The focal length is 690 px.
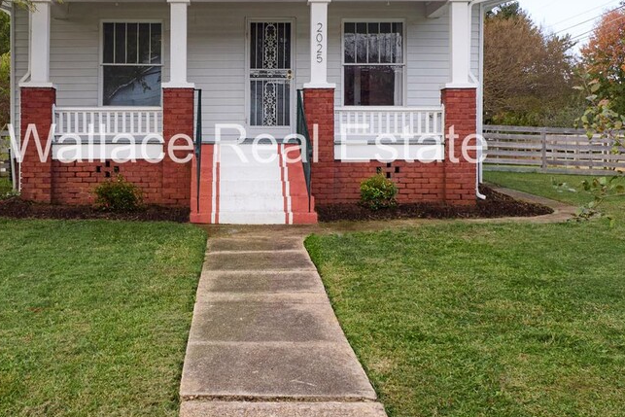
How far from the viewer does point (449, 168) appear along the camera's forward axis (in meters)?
10.5

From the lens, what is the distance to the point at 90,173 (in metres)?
10.1

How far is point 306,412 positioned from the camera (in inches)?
127

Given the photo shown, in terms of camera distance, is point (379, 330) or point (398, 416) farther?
point (379, 330)

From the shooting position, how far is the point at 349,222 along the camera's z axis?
30.5 feet

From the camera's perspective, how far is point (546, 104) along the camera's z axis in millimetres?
30202

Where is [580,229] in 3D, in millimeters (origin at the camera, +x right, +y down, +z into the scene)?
(3264, 234, 8879)

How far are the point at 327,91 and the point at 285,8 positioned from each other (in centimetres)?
241

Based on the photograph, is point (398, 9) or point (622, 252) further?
point (398, 9)

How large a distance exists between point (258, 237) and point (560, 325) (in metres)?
3.84

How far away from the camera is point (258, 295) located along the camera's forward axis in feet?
17.5

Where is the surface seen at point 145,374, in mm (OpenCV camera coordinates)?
(-901, 884, 3726)

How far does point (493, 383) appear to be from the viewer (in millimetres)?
3836

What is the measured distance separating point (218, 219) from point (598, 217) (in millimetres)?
5147

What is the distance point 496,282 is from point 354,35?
707 centimetres

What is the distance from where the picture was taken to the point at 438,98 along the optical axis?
12171mm

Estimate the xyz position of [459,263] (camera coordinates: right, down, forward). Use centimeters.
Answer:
(134, 50, 663)

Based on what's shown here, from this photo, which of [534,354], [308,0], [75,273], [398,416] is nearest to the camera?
[398,416]

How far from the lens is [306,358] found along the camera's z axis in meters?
3.97

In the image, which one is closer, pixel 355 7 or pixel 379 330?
pixel 379 330

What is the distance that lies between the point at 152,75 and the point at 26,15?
2451 millimetres

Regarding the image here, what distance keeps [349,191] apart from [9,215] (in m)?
4.90

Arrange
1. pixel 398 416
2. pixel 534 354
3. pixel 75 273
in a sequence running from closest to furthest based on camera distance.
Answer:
1. pixel 398 416
2. pixel 534 354
3. pixel 75 273
